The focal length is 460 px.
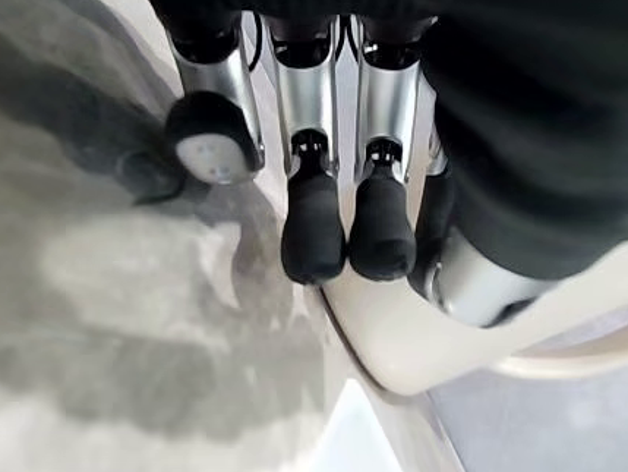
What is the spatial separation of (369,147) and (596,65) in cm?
8.7

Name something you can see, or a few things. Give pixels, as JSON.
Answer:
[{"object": "cup", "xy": [554, 330]}]

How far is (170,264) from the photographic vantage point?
79mm

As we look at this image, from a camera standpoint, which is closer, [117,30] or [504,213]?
[504,213]

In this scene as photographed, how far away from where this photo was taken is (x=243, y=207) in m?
0.127

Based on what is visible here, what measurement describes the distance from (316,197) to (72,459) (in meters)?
0.081

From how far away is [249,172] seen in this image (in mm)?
99

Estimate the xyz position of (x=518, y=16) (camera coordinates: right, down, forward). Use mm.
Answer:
(22, -23, 46)

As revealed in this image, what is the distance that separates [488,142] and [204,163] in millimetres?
56

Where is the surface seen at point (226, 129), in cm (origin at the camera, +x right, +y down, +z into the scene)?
(-1.7, -2.1, 8.9)

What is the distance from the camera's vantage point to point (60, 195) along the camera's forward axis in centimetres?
6.4

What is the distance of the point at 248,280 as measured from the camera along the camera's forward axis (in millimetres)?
103

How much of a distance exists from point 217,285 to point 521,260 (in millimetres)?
55

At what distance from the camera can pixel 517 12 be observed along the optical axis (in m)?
0.045

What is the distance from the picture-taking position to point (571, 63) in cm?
4.6

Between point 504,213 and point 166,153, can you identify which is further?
point 166,153

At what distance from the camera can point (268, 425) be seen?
0.082 meters

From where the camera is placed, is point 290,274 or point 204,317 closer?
point 204,317
